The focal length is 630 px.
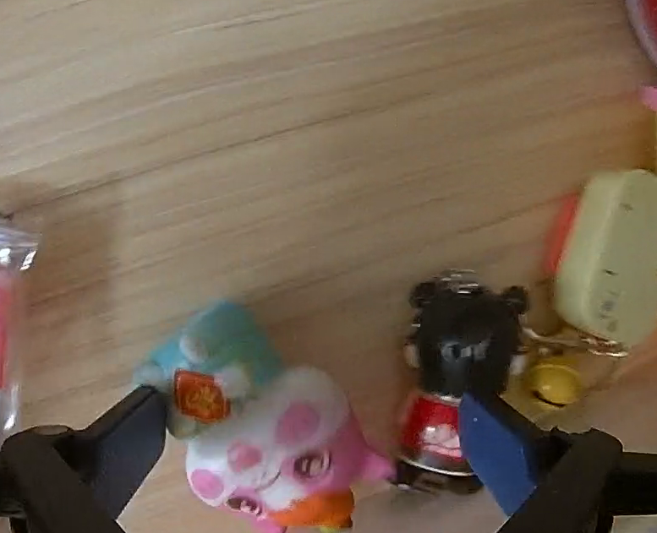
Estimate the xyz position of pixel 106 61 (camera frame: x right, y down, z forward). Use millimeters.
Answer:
(-57, -53, 152)

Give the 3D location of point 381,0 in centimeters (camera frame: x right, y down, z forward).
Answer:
(1.6, -7.7, 17.3)

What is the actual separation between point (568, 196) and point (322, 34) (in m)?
0.098

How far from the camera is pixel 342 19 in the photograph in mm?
171

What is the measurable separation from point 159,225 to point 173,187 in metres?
0.011

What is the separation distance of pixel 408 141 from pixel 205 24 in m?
0.067

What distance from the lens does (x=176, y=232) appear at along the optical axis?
0.165m

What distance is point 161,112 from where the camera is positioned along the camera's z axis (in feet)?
0.523

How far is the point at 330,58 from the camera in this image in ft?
0.563

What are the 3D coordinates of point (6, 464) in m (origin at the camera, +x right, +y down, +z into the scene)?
(-0.047, 0.029, 0.082)

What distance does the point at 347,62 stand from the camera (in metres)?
0.173

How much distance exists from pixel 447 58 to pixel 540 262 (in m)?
0.073

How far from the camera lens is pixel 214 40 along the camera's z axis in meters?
0.160

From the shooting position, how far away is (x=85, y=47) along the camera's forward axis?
0.149m

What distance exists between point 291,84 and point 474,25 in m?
0.062

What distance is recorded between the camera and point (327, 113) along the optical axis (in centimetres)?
17.4

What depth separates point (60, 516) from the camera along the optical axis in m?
0.070
